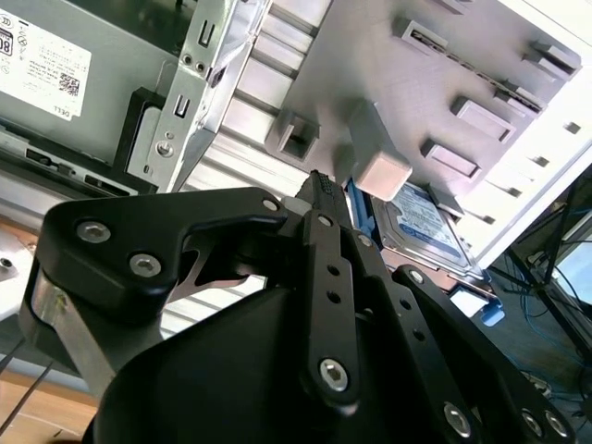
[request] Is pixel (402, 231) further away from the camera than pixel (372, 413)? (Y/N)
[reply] Y
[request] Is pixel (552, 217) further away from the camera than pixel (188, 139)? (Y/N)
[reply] Y
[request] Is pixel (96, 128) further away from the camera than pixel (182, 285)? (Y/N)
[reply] Y
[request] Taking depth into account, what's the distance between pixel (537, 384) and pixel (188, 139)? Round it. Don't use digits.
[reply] Eighty-six inches
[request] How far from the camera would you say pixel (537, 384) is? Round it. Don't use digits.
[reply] Seventy inches
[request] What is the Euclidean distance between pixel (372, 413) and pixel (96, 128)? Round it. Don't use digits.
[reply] Eight inches
